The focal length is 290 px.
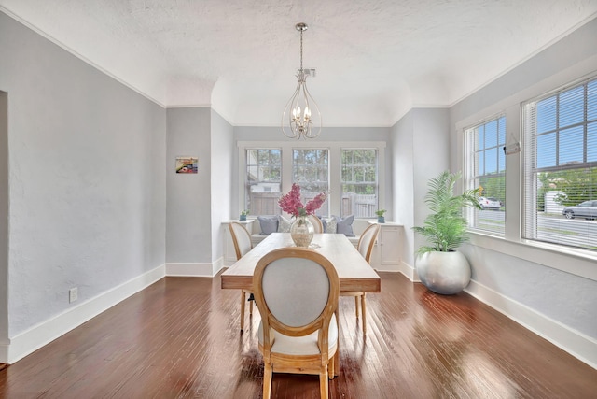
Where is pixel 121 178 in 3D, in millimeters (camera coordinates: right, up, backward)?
(-2121, 246, -3434)

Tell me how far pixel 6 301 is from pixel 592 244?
454 centimetres

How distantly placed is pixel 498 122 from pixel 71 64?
4522 millimetres

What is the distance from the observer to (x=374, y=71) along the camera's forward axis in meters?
4.05

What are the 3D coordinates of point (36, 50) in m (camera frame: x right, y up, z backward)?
(-2.14, 1.21, -2.34)

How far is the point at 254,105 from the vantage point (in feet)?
17.7

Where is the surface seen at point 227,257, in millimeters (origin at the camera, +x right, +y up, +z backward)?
(-1228, -996, -4926)

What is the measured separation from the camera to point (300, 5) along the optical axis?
2.60 meters

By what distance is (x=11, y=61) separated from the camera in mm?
2146

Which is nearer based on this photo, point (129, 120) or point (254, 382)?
point (254, 382)

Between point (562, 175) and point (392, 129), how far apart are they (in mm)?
3104

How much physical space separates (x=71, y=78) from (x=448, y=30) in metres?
3.74

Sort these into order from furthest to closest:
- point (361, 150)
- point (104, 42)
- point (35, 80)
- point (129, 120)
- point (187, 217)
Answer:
point (361, 150) → point (187, 217) → point (129, 120) → point (104, 42) → point (35, 80)

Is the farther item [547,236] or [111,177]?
[111,177]

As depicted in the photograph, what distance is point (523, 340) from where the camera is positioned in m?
2.48

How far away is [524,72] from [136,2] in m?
3.76

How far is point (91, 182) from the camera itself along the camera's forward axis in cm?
295

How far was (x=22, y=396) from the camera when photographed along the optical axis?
177 centimetres

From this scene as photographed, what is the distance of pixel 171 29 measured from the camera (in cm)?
302

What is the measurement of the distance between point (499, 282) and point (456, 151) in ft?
6.07

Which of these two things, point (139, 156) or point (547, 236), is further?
point (139, 156)

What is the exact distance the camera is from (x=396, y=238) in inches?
189

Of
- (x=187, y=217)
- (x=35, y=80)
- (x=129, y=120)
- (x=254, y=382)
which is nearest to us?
(x=254, y=382)
